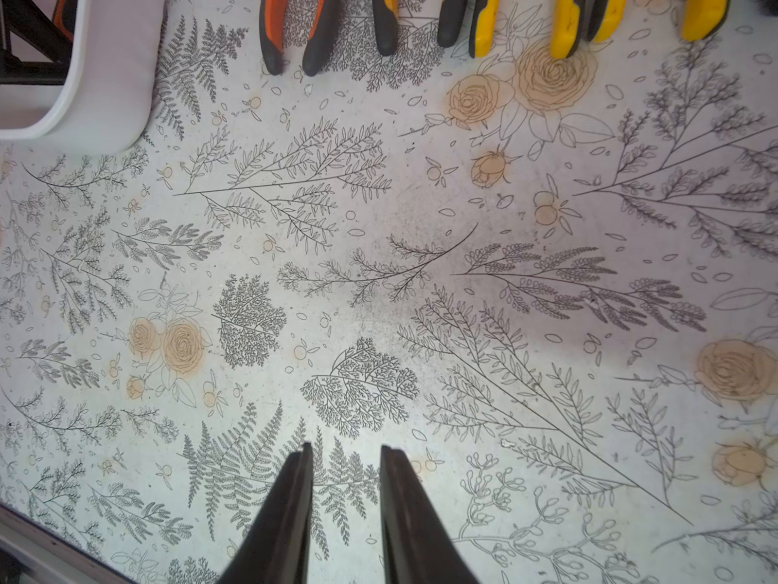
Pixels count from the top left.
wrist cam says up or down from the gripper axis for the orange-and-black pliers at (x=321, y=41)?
Up.
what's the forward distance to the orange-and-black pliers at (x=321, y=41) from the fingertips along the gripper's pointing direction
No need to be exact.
0.19 m.
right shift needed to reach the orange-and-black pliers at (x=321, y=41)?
No.
